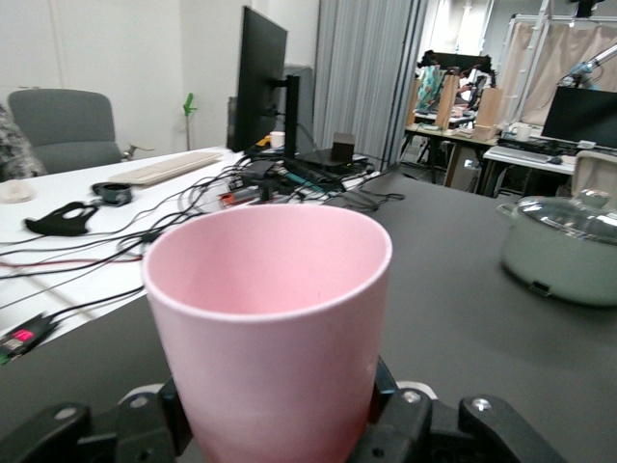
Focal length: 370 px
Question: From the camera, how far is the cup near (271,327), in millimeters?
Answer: 82 millimeters.

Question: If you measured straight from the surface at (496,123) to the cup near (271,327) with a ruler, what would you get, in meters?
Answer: 2.917 meters.

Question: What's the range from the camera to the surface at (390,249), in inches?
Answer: 4.2 inches.

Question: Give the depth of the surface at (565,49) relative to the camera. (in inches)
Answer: 120.8 inches.

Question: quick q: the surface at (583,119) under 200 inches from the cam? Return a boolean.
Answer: True

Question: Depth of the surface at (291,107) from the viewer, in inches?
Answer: 42.9 inches.

